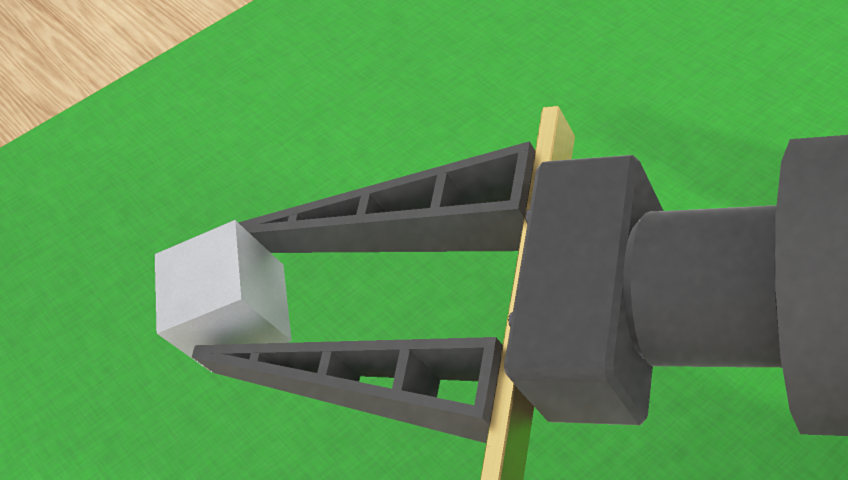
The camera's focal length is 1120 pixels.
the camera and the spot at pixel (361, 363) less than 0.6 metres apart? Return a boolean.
true

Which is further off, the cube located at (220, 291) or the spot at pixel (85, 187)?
the spot at pixel (85, 187)

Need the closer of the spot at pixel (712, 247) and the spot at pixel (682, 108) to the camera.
the spot at pixel (712, 247)

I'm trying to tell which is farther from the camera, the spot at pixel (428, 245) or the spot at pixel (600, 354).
the spot at pixel (428, 245)

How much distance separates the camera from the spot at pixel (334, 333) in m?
about 0.612 metres

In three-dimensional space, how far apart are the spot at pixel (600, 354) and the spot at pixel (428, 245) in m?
about 0.093 metres

